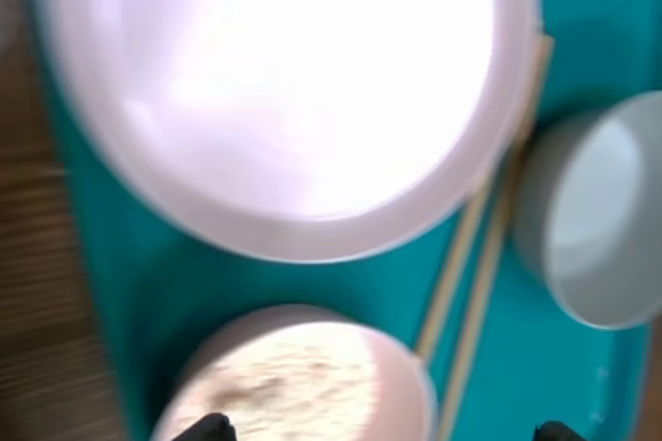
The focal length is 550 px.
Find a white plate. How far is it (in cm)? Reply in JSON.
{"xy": [296, 81], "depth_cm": 22.1}
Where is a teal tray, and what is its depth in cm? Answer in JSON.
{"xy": [557, 368], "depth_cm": 34.6}
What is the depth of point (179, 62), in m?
0.20
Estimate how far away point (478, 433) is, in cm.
33.4
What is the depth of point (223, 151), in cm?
21.6
